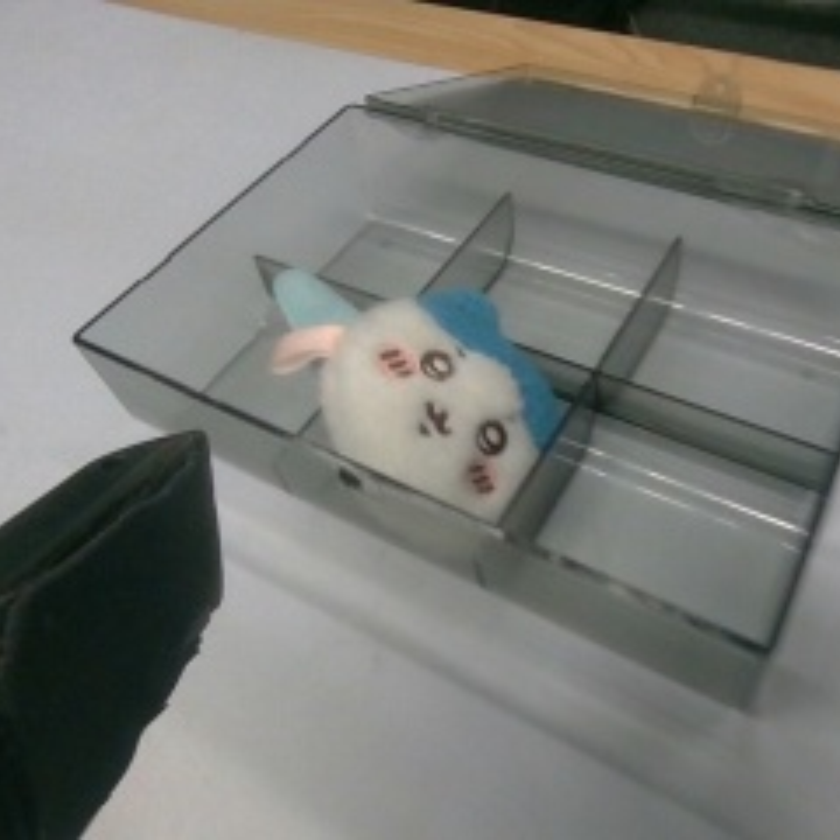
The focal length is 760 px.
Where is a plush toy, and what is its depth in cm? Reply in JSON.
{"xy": [435, 397], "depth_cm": 17.7}
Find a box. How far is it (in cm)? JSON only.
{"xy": [684, 239], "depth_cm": 23.0}
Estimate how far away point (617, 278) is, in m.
0.250
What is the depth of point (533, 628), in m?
0.183
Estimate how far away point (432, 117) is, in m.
0.247
